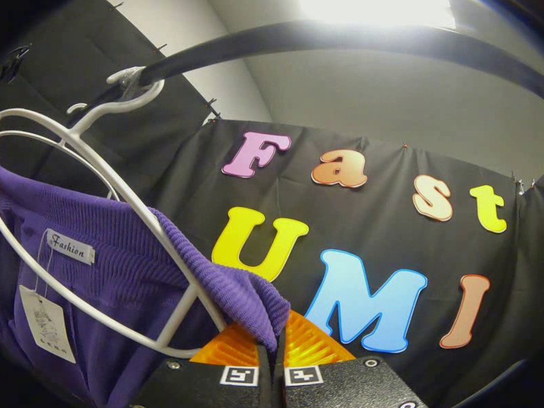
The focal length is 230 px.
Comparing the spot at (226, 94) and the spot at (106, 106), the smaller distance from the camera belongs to the spot at (106, 106).
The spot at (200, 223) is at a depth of 880 mm.
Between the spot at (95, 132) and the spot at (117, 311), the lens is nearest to the spot at (117, 311).
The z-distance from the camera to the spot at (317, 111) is 2421 mm.
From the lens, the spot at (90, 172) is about 740 mm away.
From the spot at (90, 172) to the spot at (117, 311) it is 975 mm.
